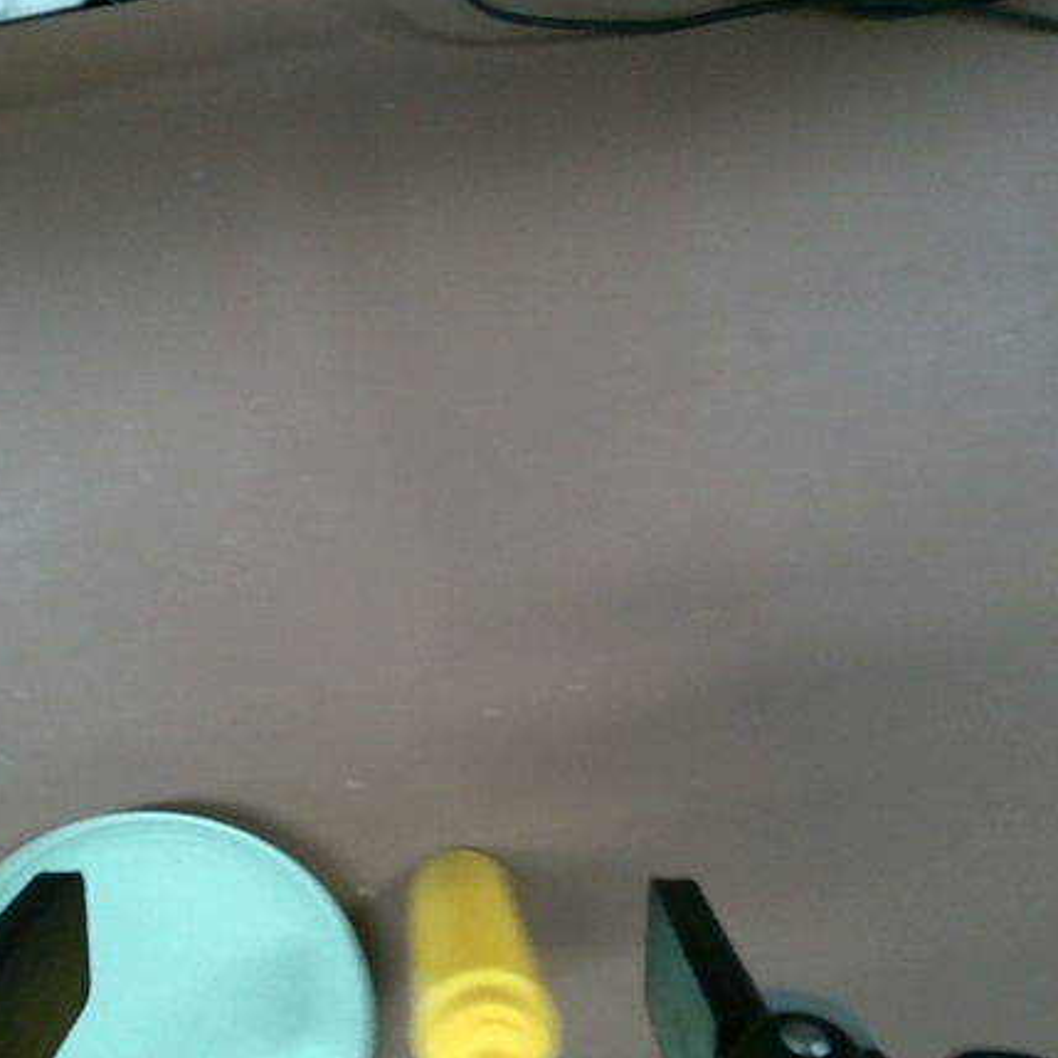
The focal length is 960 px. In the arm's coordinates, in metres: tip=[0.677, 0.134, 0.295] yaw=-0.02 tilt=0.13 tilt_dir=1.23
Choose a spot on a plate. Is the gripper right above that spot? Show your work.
Plate: at (223, 1027)
Going straight down, the gripper lands at: (387, 681)
Gap right in the picture ≈ -0.081 m
Gap up in the picture ≈ -0.165 m
Picture right, in the arm's axes = (cos(yaw), sin(yaw)) = (cos(-0.02), sin(-0.02)) = (1.000, -0.020)
Picture up, in the arm's axes = (-sin(yaw), cos(yaw)) = (0.020, 1.000)
Move = gap right * picture right + gap up * picture up = -0.081 * (1.000, -0.020) + (-0.165) * (0.020, 1.000) = (-0.084, -0.163) m
New position = tip + move = (0.677, 0.134) + (-0.084, -0.163) = (0.593, -0.029) m
Distance to move = sqrt((-0.084)^2 + (-0.163)^2) = 0.183 m
Lined up (within 0.02 m)? 0.183 >= 0.02, so no
